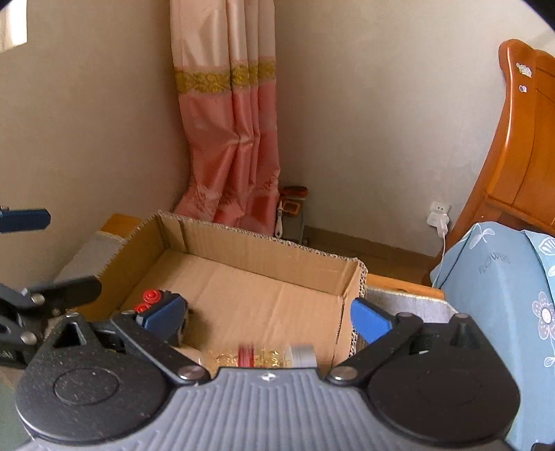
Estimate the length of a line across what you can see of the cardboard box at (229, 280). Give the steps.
Physical size ~ 12.9 cm
Edges: (212, 349), (242, 229)
Apparent size = sqrt((242 - 212)**2 + (349 - 229)**2) = 124 px
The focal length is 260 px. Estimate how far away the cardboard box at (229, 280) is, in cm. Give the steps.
Depth = focal length * physical size / apparent size = 260 * 12.9 / 124 = 27.0 cm
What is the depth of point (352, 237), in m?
1.05
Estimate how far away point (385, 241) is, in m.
1.02
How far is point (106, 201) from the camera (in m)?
0.45
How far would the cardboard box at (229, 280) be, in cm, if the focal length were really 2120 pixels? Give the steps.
Depth = focal length * physical size / apparent size = 2120 * 12.9 / 124 = 220.5 cm
